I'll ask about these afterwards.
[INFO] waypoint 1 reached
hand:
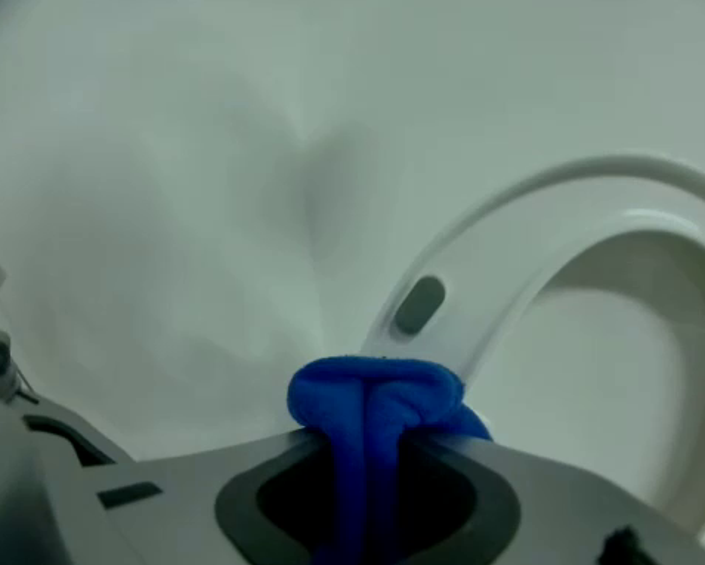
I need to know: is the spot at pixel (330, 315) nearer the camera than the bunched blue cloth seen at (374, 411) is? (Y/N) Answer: N
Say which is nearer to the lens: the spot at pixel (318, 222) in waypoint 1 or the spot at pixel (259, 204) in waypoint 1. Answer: The spot at pixel (259, 204) in waypoint 1 is nearer the lens.
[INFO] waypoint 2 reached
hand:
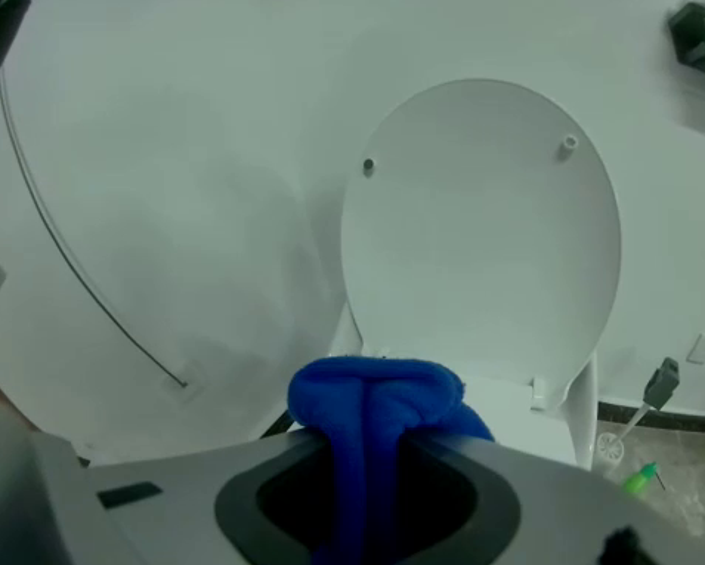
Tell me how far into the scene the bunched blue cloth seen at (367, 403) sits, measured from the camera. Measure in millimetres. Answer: It's about 87mm away.
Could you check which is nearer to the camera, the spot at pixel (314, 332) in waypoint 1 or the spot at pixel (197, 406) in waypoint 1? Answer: The spot at pixel (197, 406) in waypoint 1 is closest.
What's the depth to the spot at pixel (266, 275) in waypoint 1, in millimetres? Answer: Looks like 520mm.
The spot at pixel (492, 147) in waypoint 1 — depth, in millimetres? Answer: About 295mm.
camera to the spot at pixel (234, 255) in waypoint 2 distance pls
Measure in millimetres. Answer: 591mm or so.
